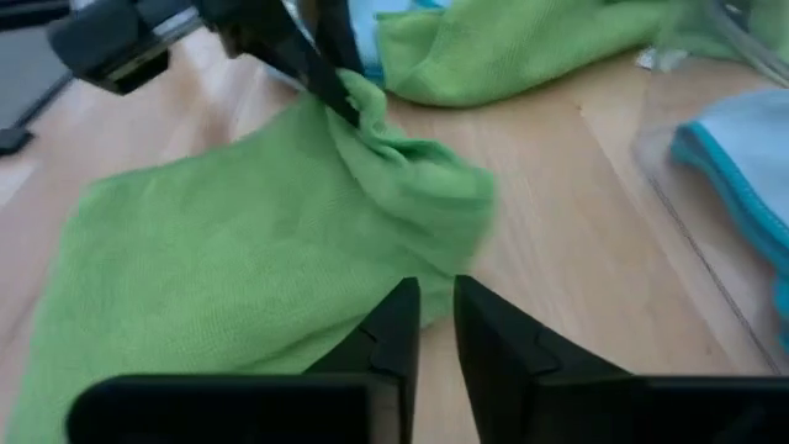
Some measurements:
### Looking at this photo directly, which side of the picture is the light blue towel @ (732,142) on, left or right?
right

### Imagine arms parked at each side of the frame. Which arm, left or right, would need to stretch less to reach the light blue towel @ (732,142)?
right

